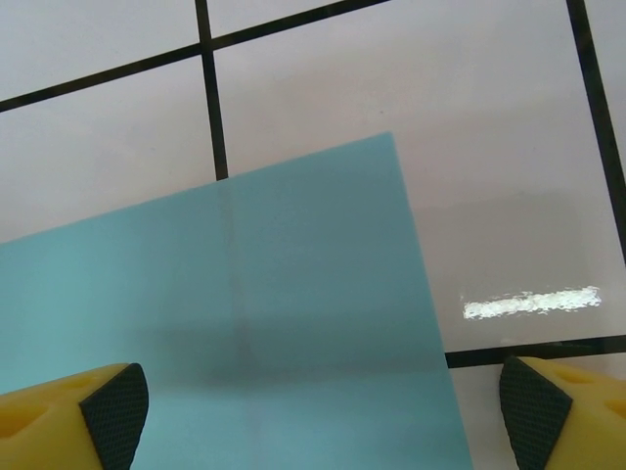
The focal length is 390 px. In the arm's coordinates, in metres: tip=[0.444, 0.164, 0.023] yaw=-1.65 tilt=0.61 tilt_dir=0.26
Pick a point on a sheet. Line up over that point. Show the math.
Sheet: at (294, 324)
Going straight down, the gripper lands at: (330, 371)
Gap right in the image ≈ -0.009 m
Gap up in the image ≈ 0.012 m
Image right, in the arm's axes = (cos(yaw), sin(yaw)) = (cos(-1.65), sin(-1.65)) = (-0.079, -0.997)
Image up, in the arm's axes = (-sin(yaw), cos(yaw)) = (0.997, -0.079)
Move = gap right · image right + gap up · image up = -0.009 · (-0.079, -0.997) + 0.012 · (0.997, -0.079) = (0.013, 0.008) m
Goal = tip + move = (0.444, 0.164) + (0.013, 0.008) = (0.457, 0.172) m
Distance to move = √(0.013² + 0.008²) = 0.015 m
Lined up before the move (within 0.02 m)? 0.015 < 0.02, so yes
